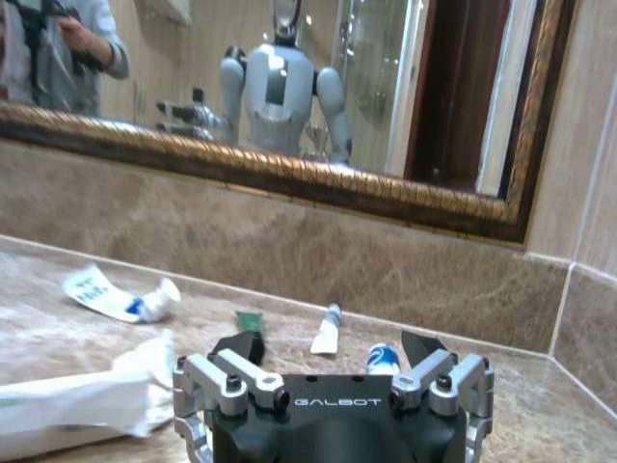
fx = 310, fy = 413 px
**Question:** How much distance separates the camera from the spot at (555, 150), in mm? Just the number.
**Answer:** 497

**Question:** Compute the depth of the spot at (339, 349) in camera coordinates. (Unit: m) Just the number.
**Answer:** 0.43

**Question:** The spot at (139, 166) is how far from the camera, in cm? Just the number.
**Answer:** 52

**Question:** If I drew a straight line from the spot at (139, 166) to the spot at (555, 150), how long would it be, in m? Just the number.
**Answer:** 0.68

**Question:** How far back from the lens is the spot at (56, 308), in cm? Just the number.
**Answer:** 39

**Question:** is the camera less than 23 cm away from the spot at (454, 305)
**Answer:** No.

